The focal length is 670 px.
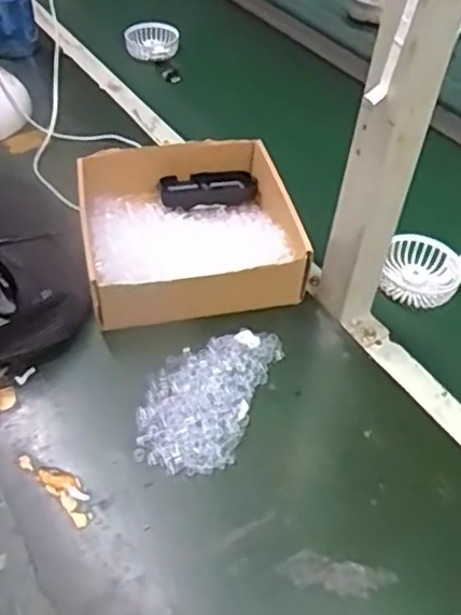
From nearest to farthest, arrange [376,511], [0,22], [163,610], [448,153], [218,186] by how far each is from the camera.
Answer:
[163,610] < [376,511] < [218,186] < [448,153] < [0,22]

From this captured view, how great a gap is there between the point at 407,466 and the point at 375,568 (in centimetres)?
8.8

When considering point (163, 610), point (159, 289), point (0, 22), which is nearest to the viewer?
point (163, 610)

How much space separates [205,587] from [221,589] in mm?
11

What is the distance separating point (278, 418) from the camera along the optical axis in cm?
58.7

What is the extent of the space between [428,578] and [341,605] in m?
0.067

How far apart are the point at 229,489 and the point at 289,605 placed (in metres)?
0.091

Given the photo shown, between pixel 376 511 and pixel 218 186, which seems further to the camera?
pixel 218 186

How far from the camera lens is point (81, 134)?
845 millimetres

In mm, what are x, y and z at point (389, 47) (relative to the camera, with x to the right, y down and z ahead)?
(117, -191, 480)

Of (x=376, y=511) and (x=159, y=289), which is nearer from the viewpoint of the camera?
(x=376, y=511)

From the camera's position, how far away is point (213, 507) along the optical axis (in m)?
0.533

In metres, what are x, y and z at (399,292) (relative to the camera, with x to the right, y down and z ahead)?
(0.177, -0.018, 0.724)

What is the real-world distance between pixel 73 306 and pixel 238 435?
18.7cm

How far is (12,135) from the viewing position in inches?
33.08

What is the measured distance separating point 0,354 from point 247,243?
251mm

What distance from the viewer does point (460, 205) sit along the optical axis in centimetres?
82.2

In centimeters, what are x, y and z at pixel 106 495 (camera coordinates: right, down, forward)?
(-9.7, 14.5, 53.3)

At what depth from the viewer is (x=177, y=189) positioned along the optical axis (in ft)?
2.467

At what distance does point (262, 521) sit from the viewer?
528 millimetres

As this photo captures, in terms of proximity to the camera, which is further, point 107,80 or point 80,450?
point 107,80

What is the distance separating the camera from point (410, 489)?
55.2cm

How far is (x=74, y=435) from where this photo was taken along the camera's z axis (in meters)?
0.564
